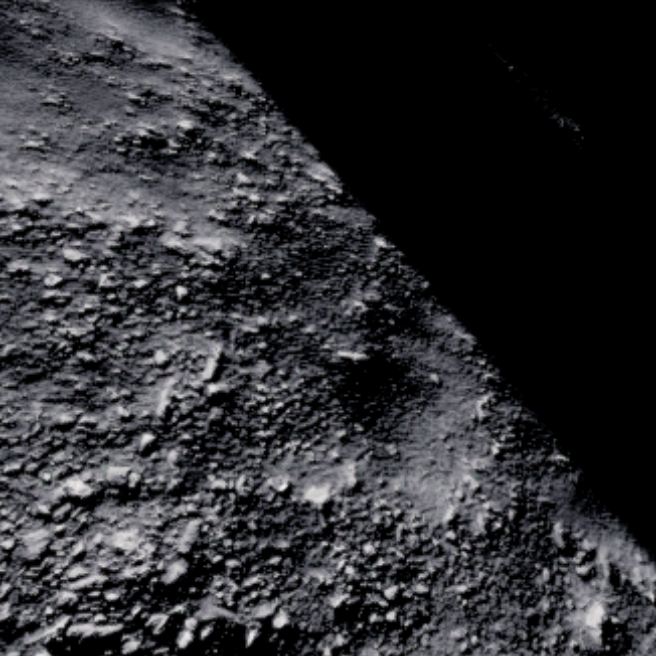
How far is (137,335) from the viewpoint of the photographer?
2069 mm

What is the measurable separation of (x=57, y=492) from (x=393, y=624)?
3.28ft

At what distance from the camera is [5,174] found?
2228 millimetres

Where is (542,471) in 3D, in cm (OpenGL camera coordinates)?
(83, -56, -268)

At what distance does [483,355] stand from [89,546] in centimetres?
198

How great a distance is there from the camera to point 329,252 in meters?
2.94

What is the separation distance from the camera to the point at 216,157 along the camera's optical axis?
3.00 metres

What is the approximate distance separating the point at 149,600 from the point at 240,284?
1.24 meters

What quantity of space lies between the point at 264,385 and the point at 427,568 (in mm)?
766

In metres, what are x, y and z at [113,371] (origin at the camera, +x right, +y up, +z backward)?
(-0.66, -0.13, -1.93)

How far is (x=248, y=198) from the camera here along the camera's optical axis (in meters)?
2.90

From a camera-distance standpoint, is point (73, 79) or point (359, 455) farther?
point (73, 79)

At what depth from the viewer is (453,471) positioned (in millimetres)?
2419

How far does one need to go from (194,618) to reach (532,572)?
1.23 meters

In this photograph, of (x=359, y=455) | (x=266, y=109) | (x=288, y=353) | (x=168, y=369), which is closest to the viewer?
(x=168, y=369)

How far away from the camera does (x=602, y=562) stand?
8.24ft

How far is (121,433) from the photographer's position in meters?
1.82

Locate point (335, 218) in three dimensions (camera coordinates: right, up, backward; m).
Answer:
(0.02, 0.55, -3.16)

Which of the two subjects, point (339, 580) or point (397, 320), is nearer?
point (339, 580)

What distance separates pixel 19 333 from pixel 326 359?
1105 mm

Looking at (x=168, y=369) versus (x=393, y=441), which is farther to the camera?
(x=393, y=441)

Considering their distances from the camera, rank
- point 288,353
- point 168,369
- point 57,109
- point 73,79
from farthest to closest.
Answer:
point 73,79, point 57,109, point 288,353, point 168,369

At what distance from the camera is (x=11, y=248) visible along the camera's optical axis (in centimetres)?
202
